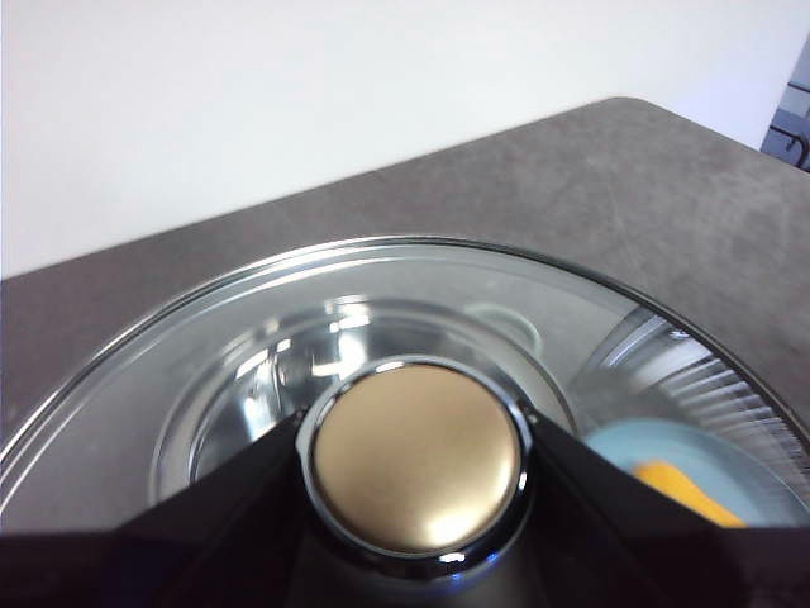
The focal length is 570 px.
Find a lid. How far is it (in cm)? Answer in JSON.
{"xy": [299, 316], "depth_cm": 20.9}
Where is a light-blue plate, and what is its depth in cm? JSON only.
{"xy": [777, 506], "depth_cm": 16.1}
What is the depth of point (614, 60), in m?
0.98
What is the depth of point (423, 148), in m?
0.86
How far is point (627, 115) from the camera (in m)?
0.98
